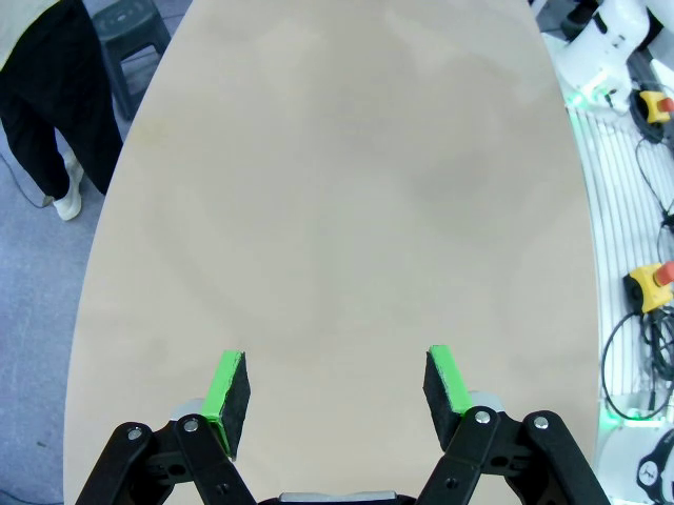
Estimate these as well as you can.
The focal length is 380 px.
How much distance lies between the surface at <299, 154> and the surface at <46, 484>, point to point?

1548 mm

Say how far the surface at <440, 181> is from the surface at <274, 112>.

211 mm

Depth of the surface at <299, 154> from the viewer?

412 mm

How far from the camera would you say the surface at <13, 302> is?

1142 mm

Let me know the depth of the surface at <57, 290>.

1181 mm

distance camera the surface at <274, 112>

426 mm

